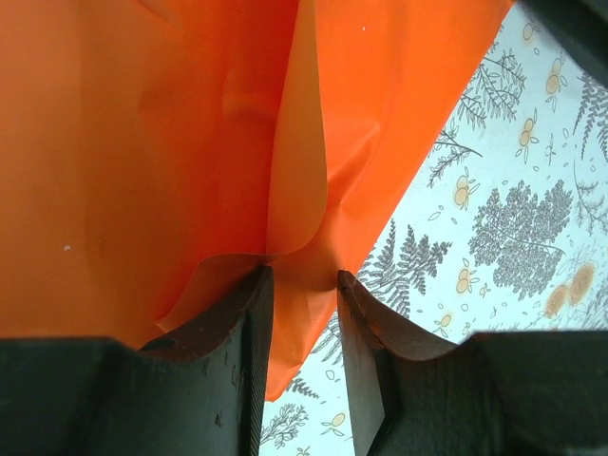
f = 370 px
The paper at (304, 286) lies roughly 0.6cm from the fingertips.
